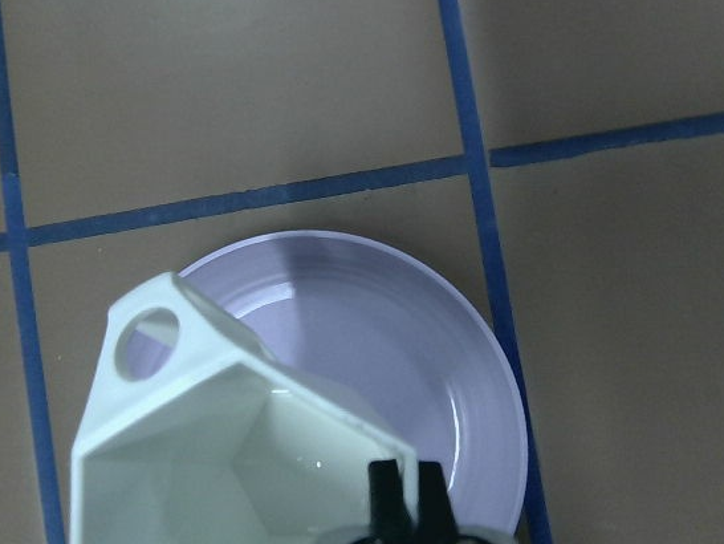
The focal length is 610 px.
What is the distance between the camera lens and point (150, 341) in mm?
248

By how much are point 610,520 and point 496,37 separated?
0.794 ft

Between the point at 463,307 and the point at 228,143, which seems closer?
the point at 463,307

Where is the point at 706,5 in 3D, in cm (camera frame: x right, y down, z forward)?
(16.9, -13.0, 29.7)

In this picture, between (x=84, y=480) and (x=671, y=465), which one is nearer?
(x=84, y=480)

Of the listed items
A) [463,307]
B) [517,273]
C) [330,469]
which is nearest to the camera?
[330,469]

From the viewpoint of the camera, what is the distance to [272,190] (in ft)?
1.012

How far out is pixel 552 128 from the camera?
30.1cm

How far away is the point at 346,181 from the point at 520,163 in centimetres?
8.6

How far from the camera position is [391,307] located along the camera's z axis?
29.4 centimetres

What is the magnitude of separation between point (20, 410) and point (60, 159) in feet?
0.427

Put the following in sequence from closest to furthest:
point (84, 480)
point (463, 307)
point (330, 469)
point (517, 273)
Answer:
1. point (84, 480)
2. point (330, 469)
3. point (463, 307)
4. point (517, 273)

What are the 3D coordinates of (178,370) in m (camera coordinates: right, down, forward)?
(-0.049, 0.026, 0.163)

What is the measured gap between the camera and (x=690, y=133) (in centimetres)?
29.7

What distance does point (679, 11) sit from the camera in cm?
29.8

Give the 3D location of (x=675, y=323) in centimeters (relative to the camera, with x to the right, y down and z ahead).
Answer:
(15.2, 2.5, 29.5)

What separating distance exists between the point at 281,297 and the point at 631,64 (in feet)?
0.677

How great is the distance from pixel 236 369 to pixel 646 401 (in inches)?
8.57

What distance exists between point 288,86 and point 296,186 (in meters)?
0.051

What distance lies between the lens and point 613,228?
0.298 m

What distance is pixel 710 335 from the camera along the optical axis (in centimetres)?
29.4

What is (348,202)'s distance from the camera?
0.306 metres
